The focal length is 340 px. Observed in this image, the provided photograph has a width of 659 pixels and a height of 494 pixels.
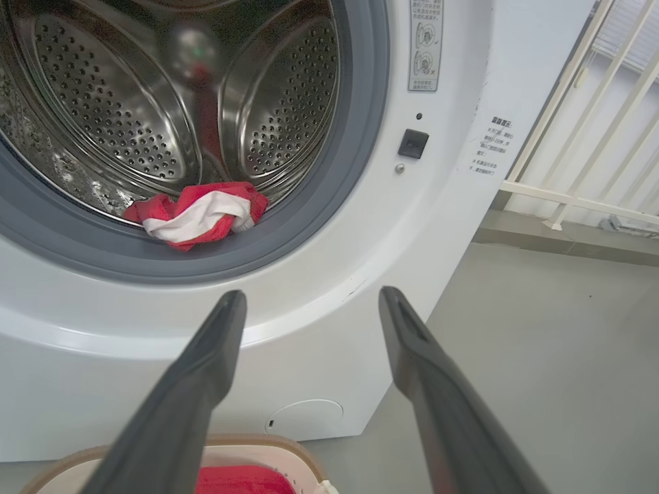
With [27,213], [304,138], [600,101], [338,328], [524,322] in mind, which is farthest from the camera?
[600,101]

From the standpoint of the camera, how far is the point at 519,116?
0.877 ft

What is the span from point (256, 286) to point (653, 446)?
92.6 centimetres

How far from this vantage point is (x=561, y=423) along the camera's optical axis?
0.66 meters

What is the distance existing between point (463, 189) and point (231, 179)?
1.410 feet

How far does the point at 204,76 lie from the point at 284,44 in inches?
5.08

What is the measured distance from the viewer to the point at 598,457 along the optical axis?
60.6 cm

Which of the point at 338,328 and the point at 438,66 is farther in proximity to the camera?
the point at 338,328

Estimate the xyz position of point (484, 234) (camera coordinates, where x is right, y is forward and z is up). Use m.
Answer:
(0.634, 1.378, 0.047)

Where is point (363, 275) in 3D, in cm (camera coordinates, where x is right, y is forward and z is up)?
(3.3, 32.6, -2.8)

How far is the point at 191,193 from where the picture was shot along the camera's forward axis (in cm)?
32.1

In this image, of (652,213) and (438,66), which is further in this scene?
(652,213)

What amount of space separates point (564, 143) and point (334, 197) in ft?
5.04

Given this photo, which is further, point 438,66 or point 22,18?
point 22,18

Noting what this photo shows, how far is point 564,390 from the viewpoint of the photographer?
29.69 inches

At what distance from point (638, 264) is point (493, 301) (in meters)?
1.29

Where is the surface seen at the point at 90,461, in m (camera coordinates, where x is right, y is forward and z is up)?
(-0.222, 0.289, -0.199)

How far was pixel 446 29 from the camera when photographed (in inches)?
9.27

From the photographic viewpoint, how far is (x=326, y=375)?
1.273ft

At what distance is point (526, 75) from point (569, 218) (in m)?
1.83

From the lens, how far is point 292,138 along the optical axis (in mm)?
586

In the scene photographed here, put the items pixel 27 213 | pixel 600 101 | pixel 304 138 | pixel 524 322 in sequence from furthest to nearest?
pixel 600 101 > pixel 524 322 > pixel 304 138 > pixel 27 213

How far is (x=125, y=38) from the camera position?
18.49 inches
